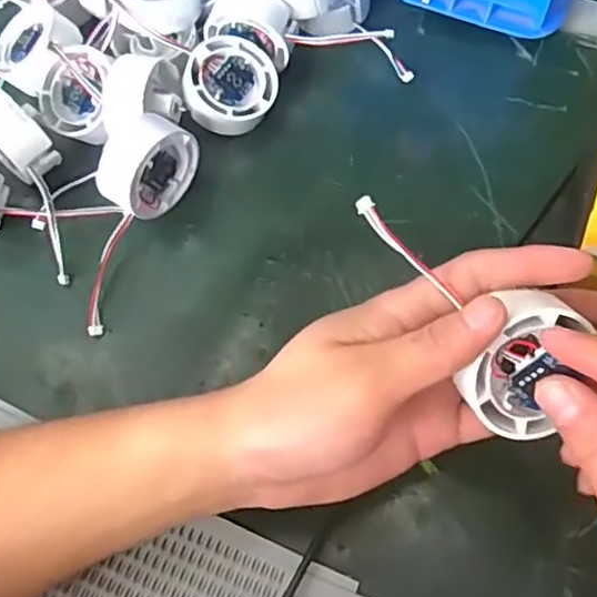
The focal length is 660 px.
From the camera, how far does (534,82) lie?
1.316 ft

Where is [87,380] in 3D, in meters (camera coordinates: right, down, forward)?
(-0.106, 0.040, 0.351)

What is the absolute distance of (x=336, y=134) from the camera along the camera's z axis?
15.74 inches

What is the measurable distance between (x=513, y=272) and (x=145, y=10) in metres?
0.27

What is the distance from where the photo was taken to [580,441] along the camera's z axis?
224mm

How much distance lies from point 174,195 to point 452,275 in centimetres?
19.7

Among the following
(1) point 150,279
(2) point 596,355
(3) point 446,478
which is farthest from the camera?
(1) point 150,279

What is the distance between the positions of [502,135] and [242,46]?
0.548 feet

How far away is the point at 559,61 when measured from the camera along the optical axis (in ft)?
1.33

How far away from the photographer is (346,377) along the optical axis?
234mm

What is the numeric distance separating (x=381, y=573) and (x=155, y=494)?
109 mm

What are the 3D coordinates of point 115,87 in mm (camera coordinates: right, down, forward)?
(-100, -117, 365)

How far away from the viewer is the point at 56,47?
39.9cm

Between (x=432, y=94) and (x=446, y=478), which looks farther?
(x=432, y=94)

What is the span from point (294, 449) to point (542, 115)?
0.27m

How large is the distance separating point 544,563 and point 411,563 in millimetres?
58

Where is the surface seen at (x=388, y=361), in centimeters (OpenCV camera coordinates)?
(3.2, 2.1, 23.4)

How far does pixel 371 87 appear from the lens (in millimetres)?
411

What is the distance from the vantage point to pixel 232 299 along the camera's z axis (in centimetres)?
35.5

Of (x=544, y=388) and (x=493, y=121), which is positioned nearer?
(x=544, y=388)

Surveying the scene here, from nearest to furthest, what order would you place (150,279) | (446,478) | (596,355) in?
1. (596,355)
2. (446,478)
3. (150,279)

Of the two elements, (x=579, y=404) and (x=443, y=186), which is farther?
(x=443, y=186)

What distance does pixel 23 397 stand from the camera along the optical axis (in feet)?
1.17
